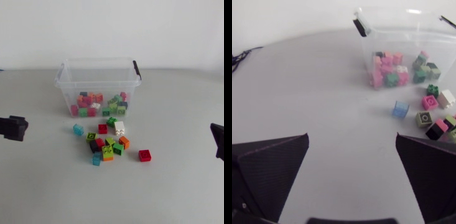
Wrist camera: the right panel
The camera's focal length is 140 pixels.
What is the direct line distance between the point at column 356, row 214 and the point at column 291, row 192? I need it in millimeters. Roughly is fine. around 133 millimetres
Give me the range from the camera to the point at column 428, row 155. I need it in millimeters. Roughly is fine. around 62 millimetres
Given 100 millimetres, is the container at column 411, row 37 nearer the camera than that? no
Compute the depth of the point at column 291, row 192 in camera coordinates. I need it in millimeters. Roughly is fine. around 239 millimetres
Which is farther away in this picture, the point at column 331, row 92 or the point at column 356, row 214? the point at column 331, row 92
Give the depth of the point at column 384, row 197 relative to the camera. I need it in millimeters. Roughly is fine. around 223 millimetres
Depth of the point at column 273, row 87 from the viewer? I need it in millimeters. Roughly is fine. around 410 millimetres
